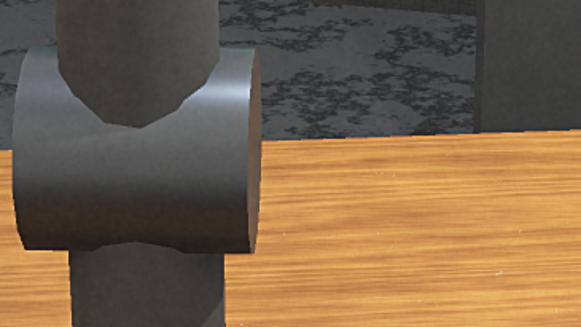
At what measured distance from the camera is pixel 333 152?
1.304m

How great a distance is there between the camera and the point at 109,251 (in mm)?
841

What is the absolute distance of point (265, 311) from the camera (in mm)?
1086

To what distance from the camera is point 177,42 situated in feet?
2.615

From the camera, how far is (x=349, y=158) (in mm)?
1294

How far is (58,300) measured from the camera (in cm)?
110.0
